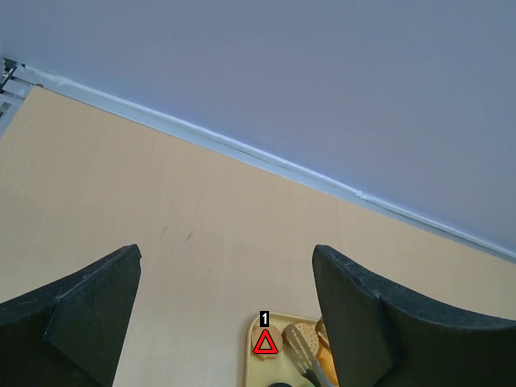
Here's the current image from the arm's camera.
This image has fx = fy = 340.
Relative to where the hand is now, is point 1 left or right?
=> Right.
